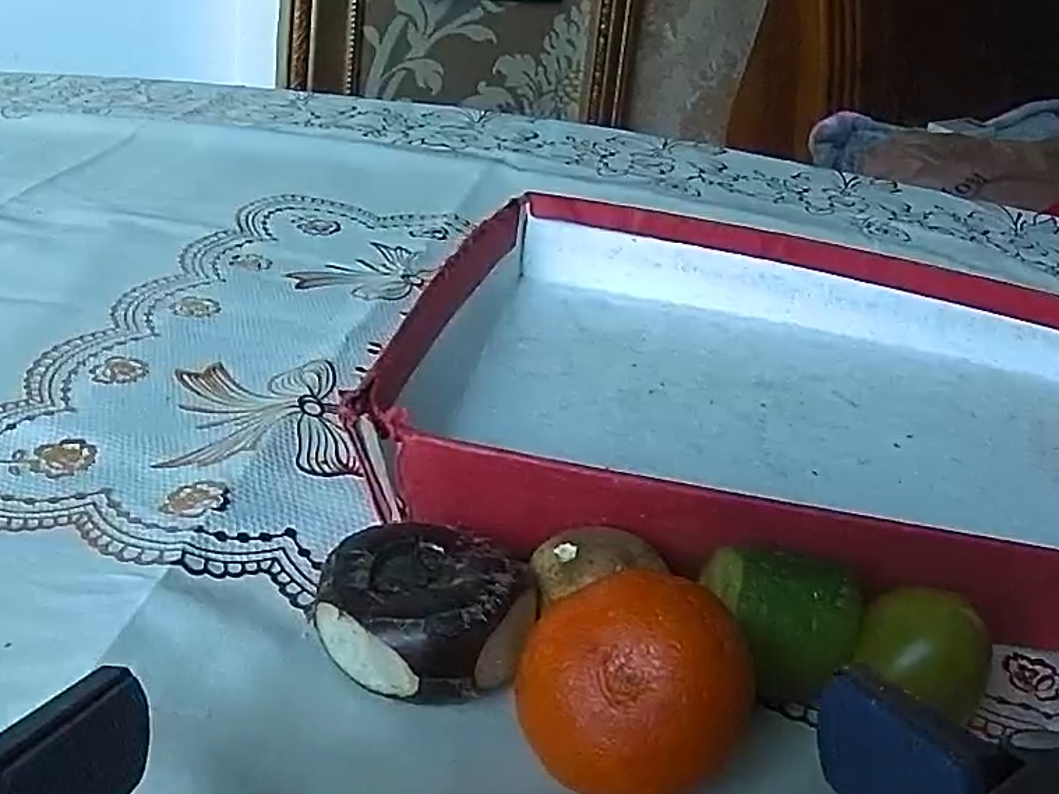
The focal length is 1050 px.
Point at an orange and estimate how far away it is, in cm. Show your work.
Location: (632, 683)
Endpoints: (529, 746), (741, 636)
Span in the image = √((741 - 529)² + (746 - 636)²) = 239 px
Actual span ≈ 4.3 cm
Distance = focal length × actual span / span in the image = 1050 × 4.3 / 239 = 18.9 cm
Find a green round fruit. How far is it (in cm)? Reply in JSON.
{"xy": [918, 639], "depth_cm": 19.6}
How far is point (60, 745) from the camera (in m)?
0.11
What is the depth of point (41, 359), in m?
0.32
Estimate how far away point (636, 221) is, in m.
0.40
